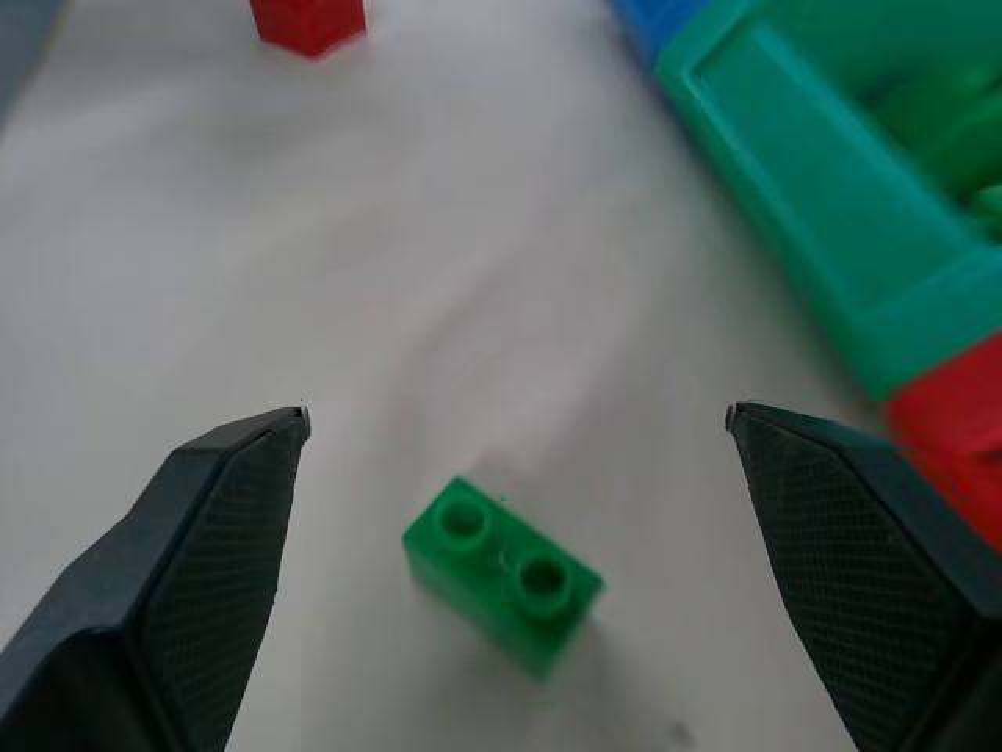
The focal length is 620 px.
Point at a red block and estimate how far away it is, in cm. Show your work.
Position in the image: (307, 27)
Opposite edges: (259, 28), (364, 28)
Apparent size = 364 − 259 = 105 px
Physical size ≈ 4.1 cm
Distance = focal length × physical size ÷ apparent size = 620 × 4.1 ÷ 105 = 24.2 cm
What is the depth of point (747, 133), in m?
0.160
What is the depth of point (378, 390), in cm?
15.3
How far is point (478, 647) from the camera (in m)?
0.116
